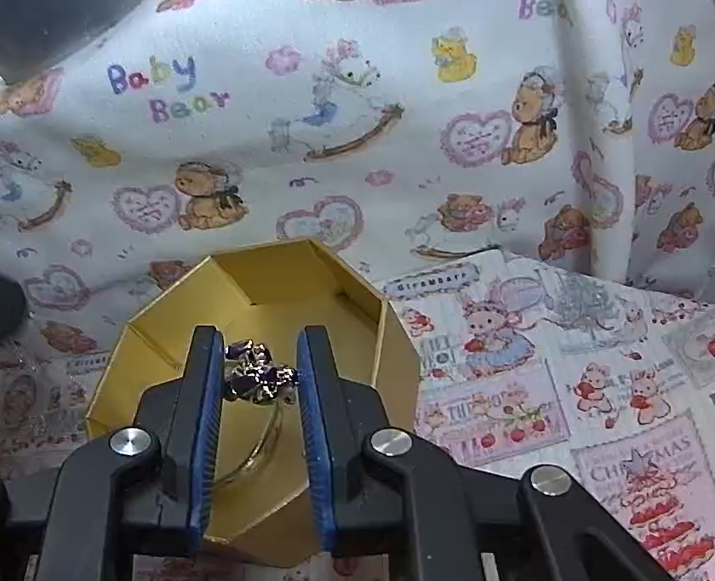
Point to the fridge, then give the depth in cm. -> I can't tell, because I don't see any fridge.
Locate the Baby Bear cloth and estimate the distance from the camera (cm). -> (388, 76), 15.8 centimetres
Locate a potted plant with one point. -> I'd need a view that shows the potted plant, and this one doesn't.
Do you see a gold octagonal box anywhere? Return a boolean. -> True
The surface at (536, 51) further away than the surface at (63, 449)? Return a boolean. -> False
